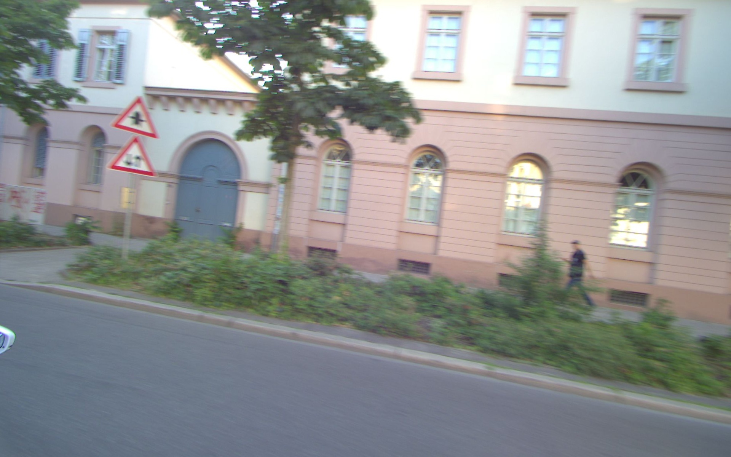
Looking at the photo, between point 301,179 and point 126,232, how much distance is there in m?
7.06

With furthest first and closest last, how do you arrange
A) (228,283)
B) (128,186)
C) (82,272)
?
(128,186) → (82,272) → (228,283)

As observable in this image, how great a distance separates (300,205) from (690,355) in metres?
10.4

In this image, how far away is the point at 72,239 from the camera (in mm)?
11016

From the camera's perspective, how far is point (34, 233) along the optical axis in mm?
10257

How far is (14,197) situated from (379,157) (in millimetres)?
11427

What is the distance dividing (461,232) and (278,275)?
7.02 m

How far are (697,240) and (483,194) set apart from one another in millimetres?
5863

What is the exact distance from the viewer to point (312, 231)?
12886 millimetres

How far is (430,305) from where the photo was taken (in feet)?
23.8

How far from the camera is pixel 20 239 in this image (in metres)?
9.78

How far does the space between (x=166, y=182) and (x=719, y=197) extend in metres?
17.7

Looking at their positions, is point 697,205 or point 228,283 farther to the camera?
point 697,205

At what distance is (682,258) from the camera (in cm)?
1054

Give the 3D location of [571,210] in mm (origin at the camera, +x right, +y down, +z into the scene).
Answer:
(6037, -802, 11087)

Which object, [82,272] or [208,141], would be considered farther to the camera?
[208,141]

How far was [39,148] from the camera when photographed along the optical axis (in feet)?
50.5

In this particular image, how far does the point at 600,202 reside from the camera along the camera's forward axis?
35.9ft

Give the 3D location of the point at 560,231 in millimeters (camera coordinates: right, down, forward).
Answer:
(5732, -216, 11157)

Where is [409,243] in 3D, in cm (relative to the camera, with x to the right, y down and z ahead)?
(140, 15, 1226)

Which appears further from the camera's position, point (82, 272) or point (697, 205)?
point (697, 205)

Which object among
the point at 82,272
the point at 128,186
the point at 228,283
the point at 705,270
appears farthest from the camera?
the point at 128,186

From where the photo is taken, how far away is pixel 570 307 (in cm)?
732
